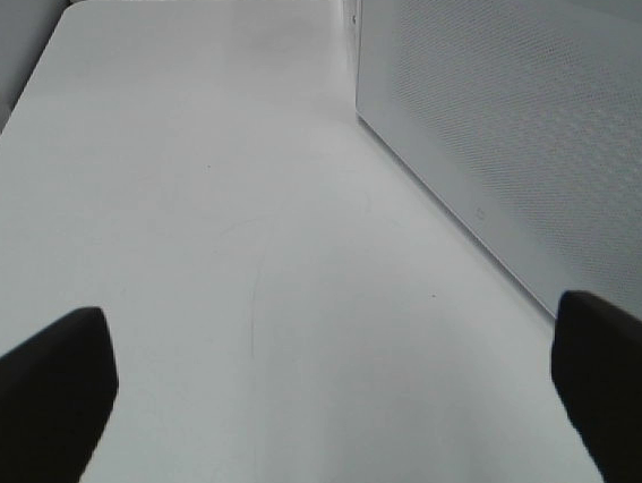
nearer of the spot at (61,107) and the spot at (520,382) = spot at (520,382)
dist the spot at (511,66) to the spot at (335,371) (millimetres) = 225
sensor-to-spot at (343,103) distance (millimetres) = 557
